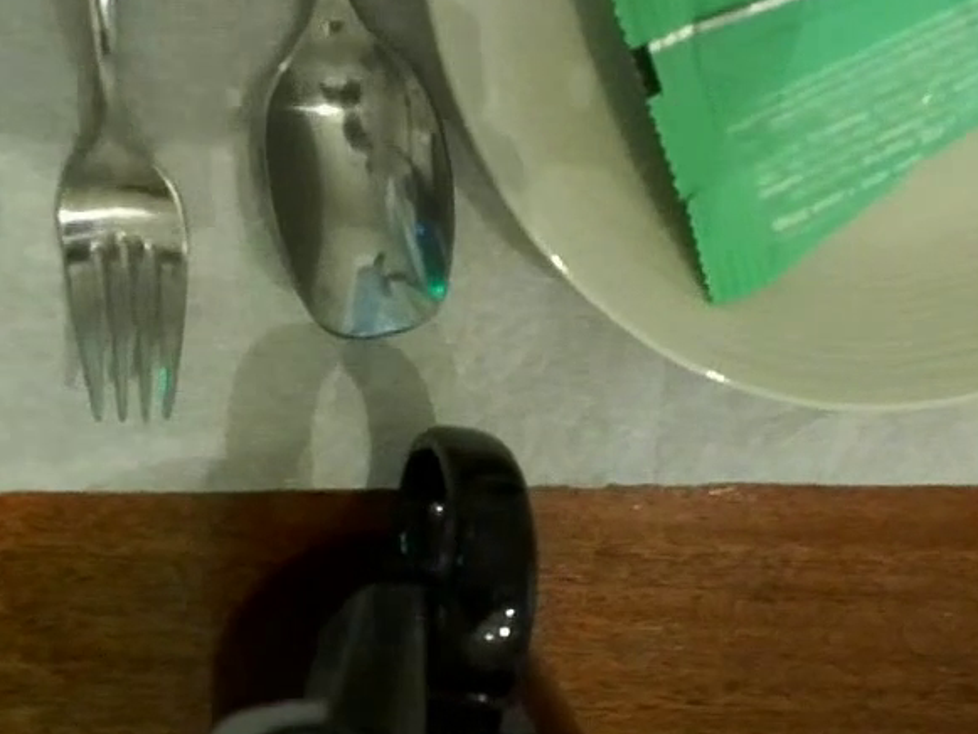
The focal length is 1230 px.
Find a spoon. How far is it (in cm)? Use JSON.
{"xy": [354, 145], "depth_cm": 24.5}
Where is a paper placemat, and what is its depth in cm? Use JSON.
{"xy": [310, 406], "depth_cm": 28.4}
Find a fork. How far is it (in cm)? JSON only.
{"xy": [123, 216], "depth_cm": 25.5}
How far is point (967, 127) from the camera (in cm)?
27.3
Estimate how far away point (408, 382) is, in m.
0.286
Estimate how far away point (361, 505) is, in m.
0.298
